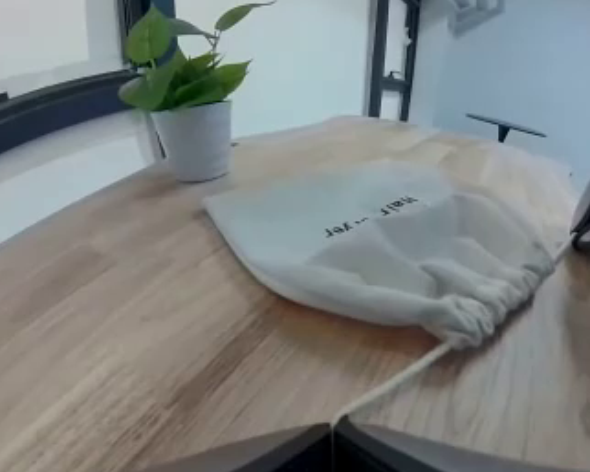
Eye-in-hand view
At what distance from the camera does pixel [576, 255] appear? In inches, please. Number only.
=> 8.1
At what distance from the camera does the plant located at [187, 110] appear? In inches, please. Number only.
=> 12.1
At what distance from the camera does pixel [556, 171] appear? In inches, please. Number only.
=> 21.3
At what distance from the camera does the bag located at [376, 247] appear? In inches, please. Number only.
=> 7.1
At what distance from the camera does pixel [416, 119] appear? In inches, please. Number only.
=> 98.7
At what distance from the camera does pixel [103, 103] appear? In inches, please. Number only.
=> 24.7
